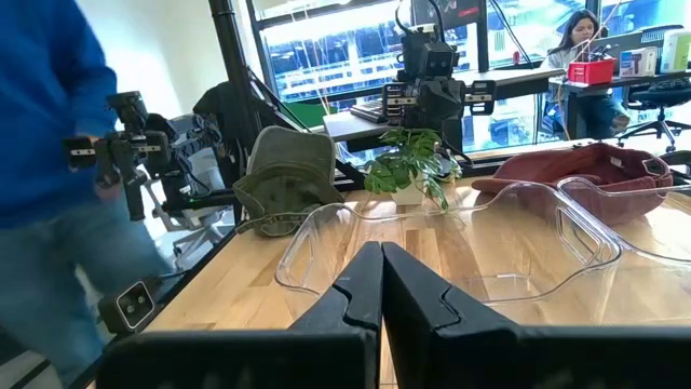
depth at pixel (x=174, y=329):
0.415 m.
pixel (x=579, y=26) depth value:
2.899 m.
lens-to-pixel (x=428, y=122) distance:
0.550 m.
depth excess of pixel (x=660, y=36) over pixel (x=450, y=23):
0.853 m.
pixel (x=545, y=190) distance from viewpoint:
0.493 m.
